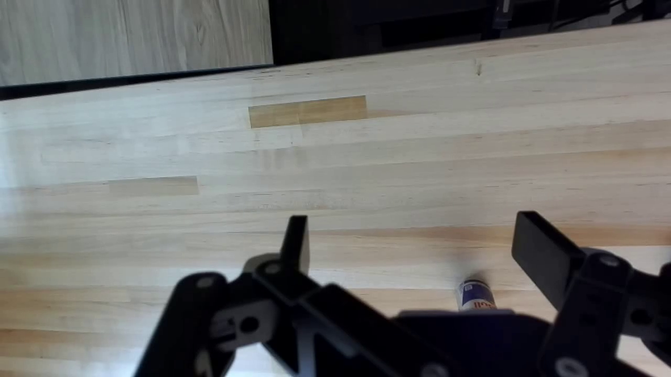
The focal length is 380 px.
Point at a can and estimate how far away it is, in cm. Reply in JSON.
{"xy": [474, 294], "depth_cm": 54.2}
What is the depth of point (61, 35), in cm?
70.8
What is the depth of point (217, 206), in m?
0.659
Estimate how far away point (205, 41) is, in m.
0.649
